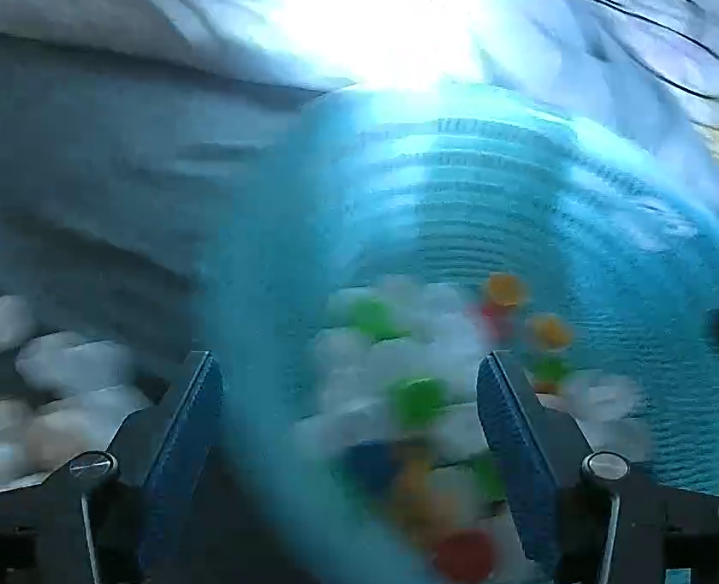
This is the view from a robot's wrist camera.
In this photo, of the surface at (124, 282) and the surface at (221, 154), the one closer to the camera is the surface at (124, 282).
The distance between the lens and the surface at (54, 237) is 31 cm.
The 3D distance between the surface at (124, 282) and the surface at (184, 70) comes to 27 cm.
